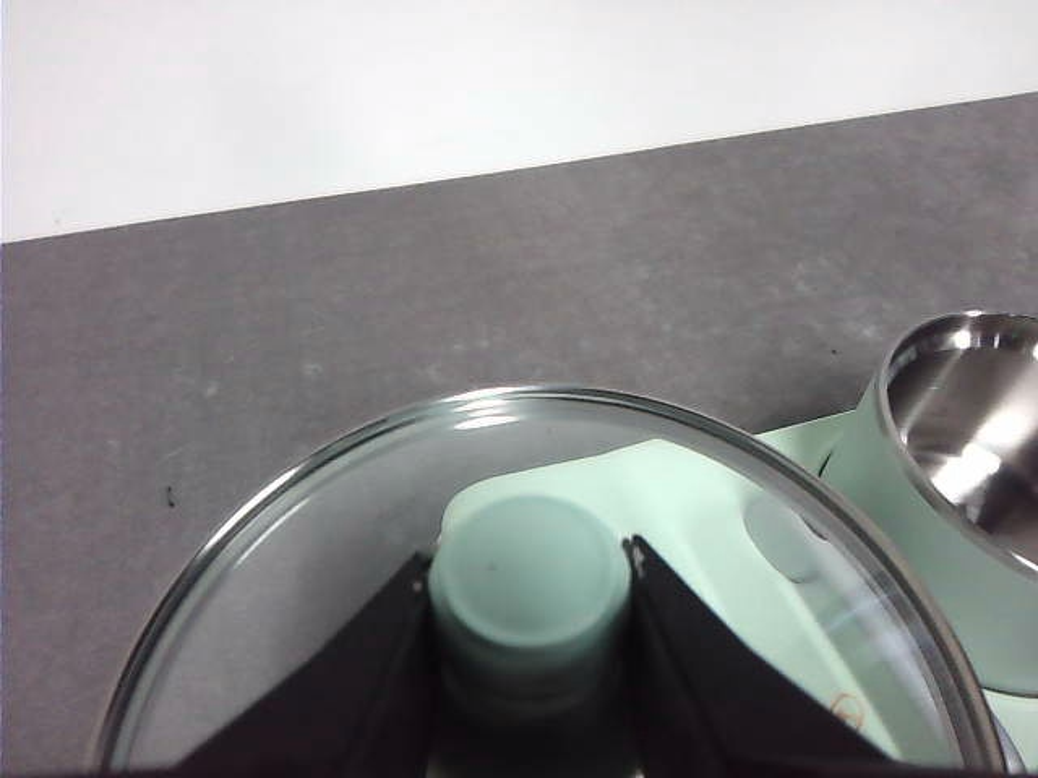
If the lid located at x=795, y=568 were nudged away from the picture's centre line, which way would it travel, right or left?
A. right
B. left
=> A
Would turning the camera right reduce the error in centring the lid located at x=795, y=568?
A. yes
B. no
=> A
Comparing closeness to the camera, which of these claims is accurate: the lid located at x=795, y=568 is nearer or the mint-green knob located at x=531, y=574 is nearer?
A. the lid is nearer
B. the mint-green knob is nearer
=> B
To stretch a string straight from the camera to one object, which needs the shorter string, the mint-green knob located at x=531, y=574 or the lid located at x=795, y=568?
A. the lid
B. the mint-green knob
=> B
